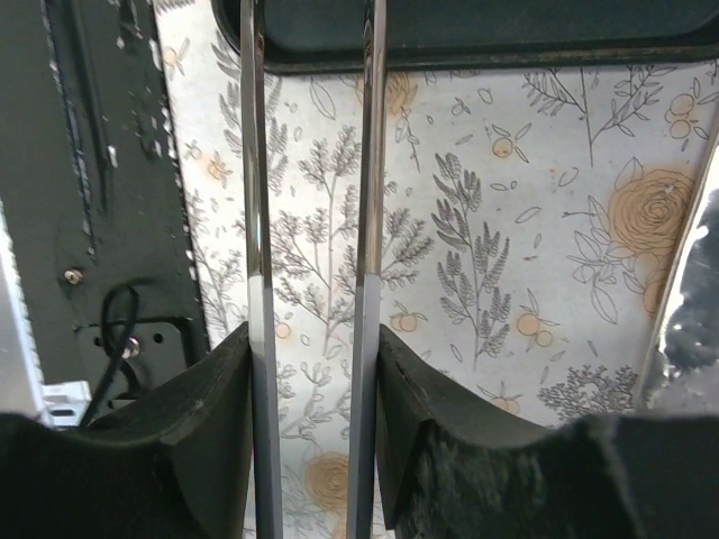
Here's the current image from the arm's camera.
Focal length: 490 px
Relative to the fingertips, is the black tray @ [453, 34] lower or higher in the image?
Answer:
Higher
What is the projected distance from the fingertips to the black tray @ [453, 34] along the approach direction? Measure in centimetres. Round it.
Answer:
About 15 cm
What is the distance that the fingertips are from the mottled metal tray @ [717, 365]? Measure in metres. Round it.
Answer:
About 0.21 m
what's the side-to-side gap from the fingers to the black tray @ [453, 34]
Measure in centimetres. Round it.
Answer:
Right 6 cm
